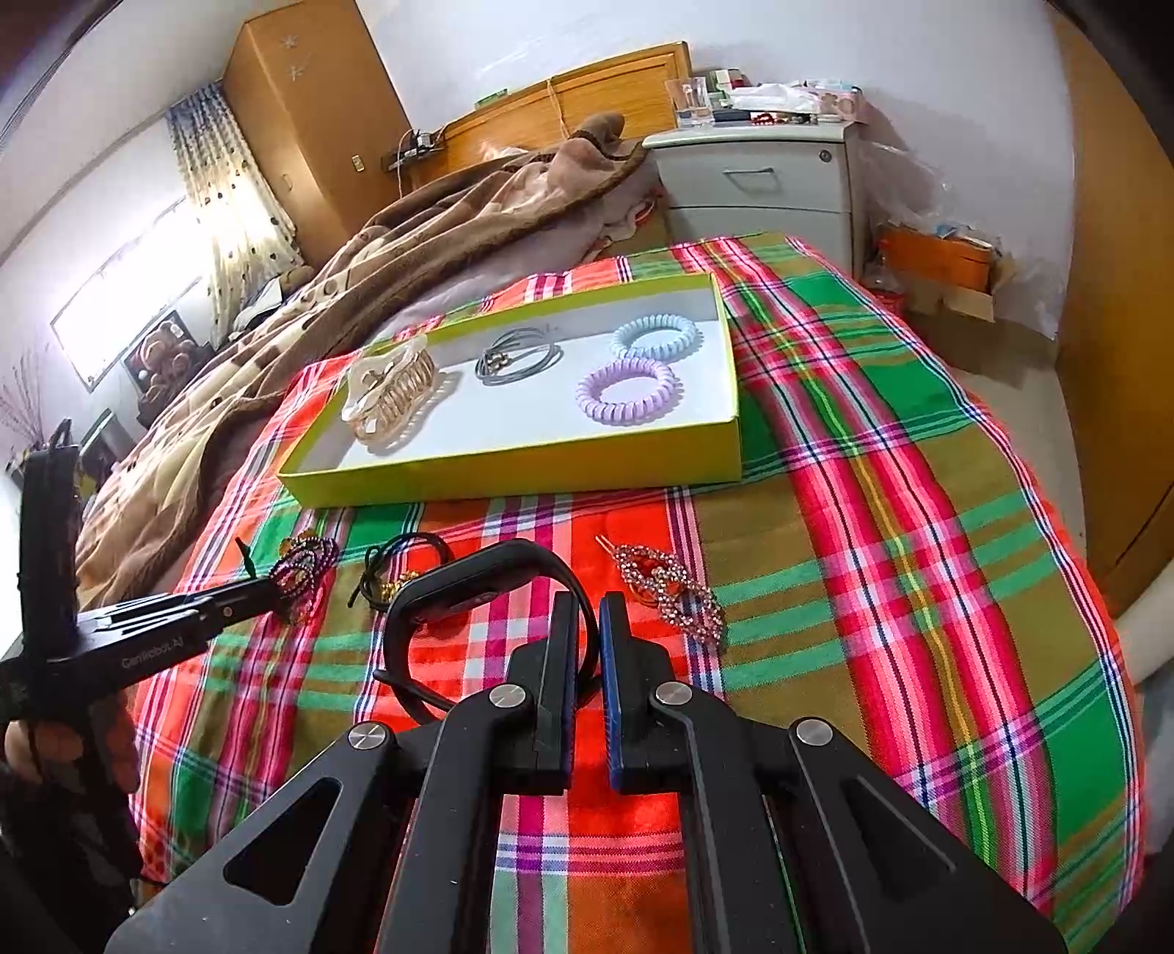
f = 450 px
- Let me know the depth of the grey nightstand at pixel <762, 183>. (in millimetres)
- Roughly 643 millimetres.
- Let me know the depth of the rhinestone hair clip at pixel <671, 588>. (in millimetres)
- Roughly 159 millimetres.
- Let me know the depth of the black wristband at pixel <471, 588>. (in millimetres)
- Roughly 123 millimetres.
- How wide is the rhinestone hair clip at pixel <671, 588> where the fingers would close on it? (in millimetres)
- Roughly 21 millimetres.
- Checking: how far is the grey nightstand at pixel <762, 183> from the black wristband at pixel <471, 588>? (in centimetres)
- Roughly 87.2 centimetres.
